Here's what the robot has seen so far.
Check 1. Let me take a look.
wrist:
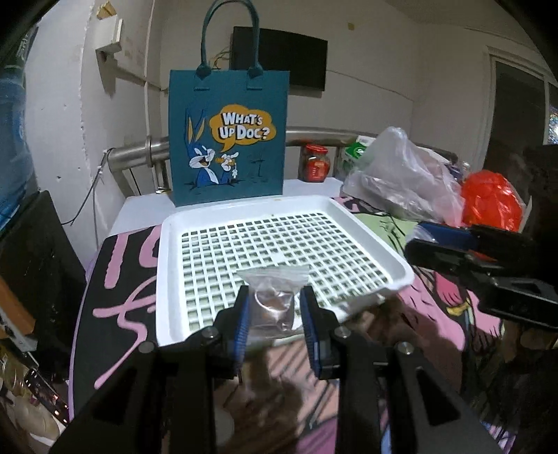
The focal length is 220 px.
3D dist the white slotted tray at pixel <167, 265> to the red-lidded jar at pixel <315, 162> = 46 cm.
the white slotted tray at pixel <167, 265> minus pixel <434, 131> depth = -146 cm.
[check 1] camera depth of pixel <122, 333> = 18 cm.
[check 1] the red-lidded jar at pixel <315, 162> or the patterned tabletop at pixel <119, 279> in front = The patterned tabletop.
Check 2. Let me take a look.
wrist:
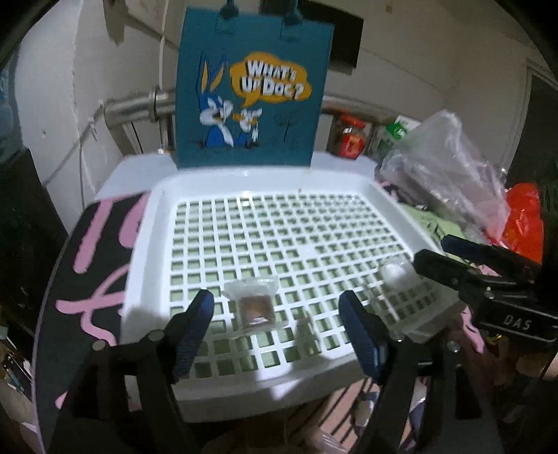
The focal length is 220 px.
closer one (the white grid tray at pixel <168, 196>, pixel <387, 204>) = The white grid tray at pixel <168, 196>.
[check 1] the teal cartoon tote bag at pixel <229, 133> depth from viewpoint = 41 cm.
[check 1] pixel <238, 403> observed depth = 15 cm.
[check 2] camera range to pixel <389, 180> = 40 cm.
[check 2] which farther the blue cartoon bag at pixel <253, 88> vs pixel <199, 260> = The blue cartoon bag at pixel <253, 88>.
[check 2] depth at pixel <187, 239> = 20 cm.
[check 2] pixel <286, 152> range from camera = 39 cm.
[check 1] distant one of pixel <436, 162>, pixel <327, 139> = Pixel <327, 139>.
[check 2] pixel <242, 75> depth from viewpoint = 28 cm.
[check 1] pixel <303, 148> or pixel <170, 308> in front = Pixel <170, 308>.
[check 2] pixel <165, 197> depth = 22 cm.
